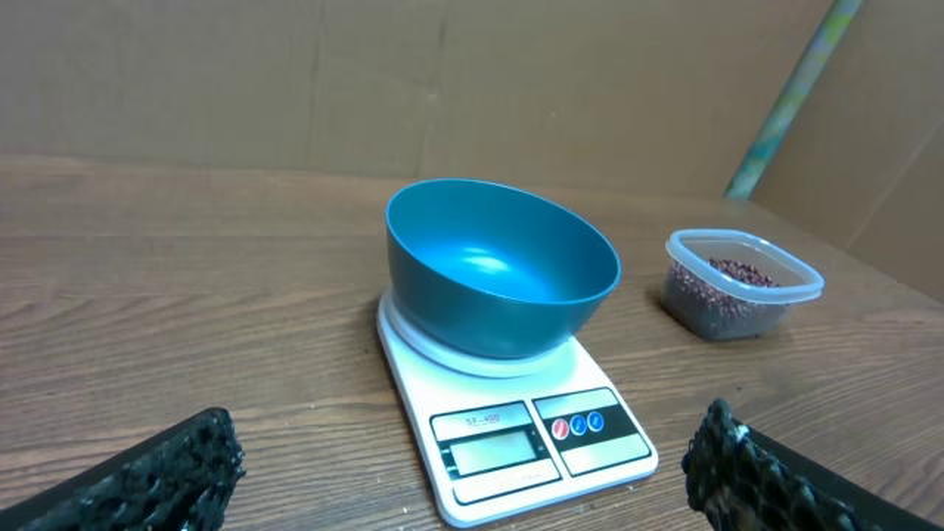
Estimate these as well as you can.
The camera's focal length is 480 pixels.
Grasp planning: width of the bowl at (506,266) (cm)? 13 cm, roughly.
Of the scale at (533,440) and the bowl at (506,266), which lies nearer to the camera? The scale is nearer the lens.
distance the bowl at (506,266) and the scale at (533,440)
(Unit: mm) Close to 164 mm.
